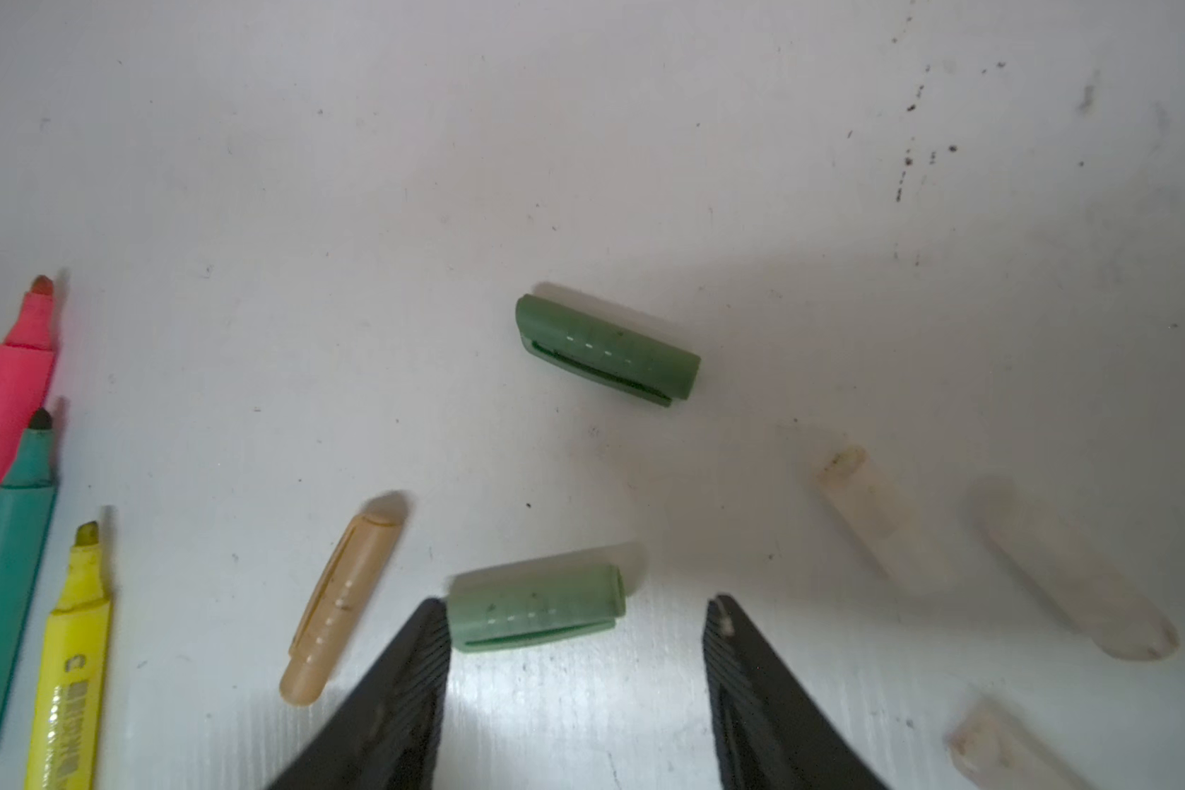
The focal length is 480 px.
Q1. How wide should I open the fingers to get around the green cap @ column 590, row 346 (centimeters)?
A1. 1.8

Q2. Along the viewing direction, how far away is the tan cap @ column 359, row 558 (centimeters)?
A2. 14.5

Q3. Estimate the actual length of the green cap @ column 590, row 346. In centimeters, please.
A3. 5.5

Q4. Give me the depth of the green cap @ column 590, row 346. In centimeters, please.
A4. 14.1

